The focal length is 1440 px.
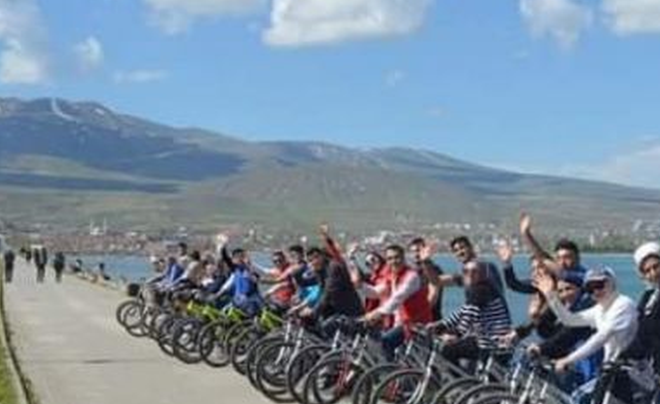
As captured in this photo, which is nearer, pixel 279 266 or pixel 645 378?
pixel 645 378

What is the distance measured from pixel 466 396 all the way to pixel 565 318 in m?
1.03

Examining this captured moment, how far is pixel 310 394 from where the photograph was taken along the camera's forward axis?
12754mm

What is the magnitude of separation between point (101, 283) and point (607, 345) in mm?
50787

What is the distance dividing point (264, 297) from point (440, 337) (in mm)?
7101

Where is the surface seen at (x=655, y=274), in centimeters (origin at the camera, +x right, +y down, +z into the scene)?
(199, 45, 866)

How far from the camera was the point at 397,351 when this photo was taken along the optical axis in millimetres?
12663

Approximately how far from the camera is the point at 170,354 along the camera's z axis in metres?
21.2

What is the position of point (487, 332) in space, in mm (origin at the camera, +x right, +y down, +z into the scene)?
(1251, 1034, 11366)

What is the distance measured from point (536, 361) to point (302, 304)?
5.89m

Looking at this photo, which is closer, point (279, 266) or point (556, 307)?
point (556, 307)

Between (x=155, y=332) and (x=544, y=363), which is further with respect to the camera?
(x=155, y=332)

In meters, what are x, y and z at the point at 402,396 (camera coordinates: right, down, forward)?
(0.59, 1.57, 11.60)

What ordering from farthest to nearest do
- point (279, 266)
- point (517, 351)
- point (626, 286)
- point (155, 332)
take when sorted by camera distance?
point (626, 286)
point (155, 332)
point (279, 266)
point (517, 351)

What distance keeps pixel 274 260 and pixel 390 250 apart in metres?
6.28

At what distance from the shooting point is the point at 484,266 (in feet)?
39.0

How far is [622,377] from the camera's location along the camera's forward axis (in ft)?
28.1

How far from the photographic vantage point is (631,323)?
344 inches

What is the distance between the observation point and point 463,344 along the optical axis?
11187 mm

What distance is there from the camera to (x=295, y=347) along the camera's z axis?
1479 cm

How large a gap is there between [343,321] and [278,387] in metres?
2.06

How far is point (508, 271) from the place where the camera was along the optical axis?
12.5m

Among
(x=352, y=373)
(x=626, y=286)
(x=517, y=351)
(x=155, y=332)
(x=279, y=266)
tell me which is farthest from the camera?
(x=626, y=286)
